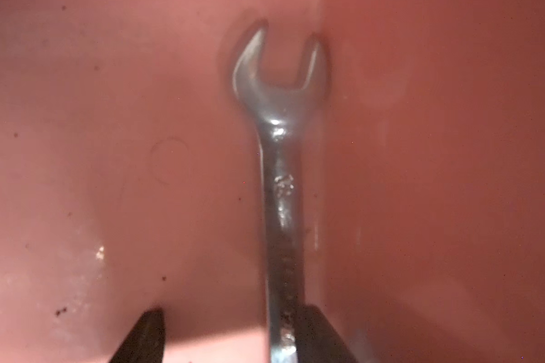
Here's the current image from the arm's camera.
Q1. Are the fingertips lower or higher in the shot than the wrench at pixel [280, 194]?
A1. lower

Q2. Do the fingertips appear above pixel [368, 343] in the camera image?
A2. yes

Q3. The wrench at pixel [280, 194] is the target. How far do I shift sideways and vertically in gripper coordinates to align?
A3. right: 14 mm; up: 32 mm

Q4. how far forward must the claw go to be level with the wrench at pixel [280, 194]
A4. 14 mm

